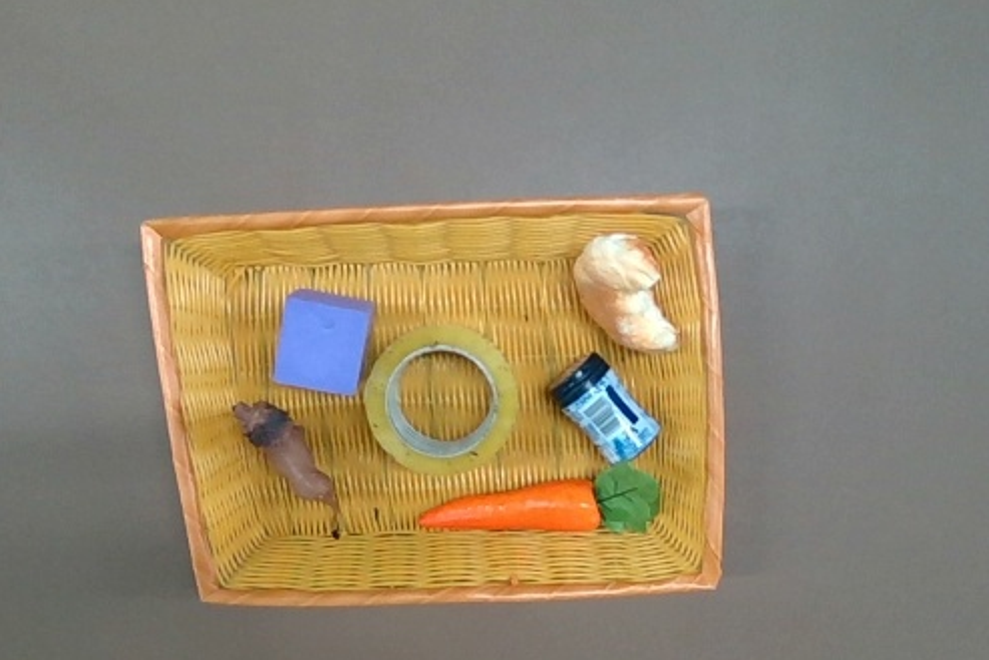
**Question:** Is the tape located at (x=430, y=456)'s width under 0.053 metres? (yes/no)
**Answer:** no

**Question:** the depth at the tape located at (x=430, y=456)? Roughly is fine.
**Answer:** 0.59 metres

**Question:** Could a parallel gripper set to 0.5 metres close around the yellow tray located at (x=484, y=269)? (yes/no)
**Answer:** yes

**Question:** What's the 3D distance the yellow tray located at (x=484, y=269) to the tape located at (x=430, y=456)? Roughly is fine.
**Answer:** 0.15 metres

